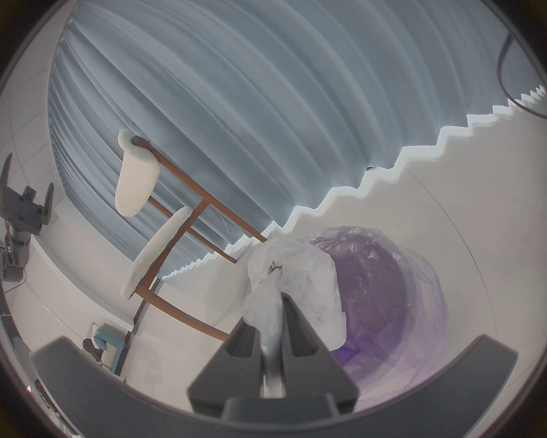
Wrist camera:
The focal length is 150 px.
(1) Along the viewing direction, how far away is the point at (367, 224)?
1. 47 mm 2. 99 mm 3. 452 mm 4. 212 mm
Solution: 3. 452 mm
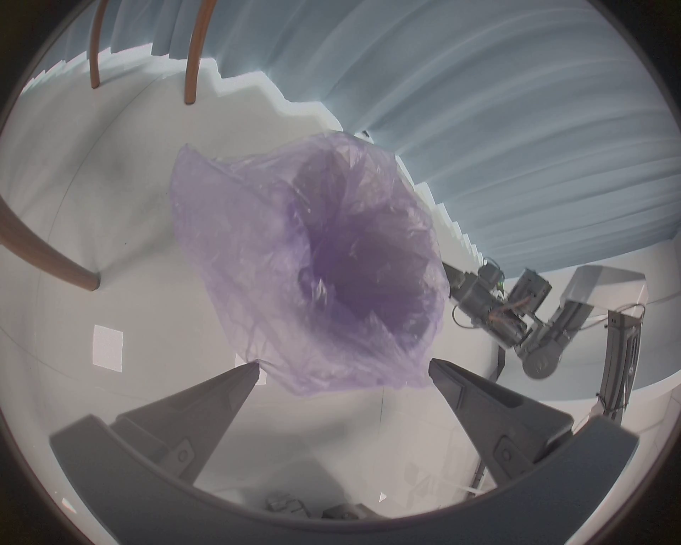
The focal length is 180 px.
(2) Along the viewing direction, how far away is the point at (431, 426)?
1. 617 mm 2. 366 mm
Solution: 1. 617 mm
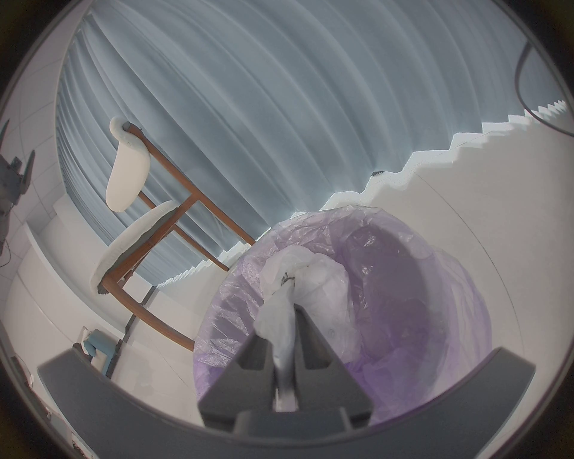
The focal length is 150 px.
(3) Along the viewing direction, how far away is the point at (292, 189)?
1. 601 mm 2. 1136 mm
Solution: 1. 601 mm
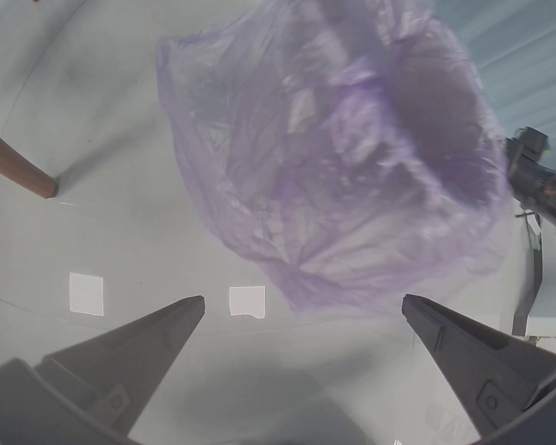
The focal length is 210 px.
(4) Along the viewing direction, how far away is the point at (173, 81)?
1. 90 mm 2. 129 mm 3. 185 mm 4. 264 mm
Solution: 4. 264 mm
